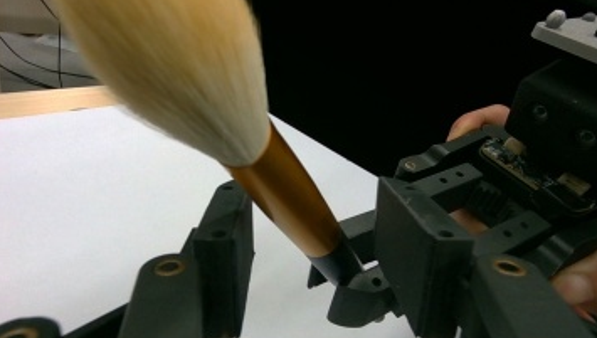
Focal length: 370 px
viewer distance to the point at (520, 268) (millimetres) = 67
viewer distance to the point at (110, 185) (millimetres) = 331
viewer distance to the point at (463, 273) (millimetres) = 74
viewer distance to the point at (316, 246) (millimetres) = 98
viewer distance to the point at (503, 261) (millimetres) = 71
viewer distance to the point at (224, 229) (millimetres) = 78
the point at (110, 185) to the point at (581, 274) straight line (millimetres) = 341
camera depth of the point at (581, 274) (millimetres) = 132
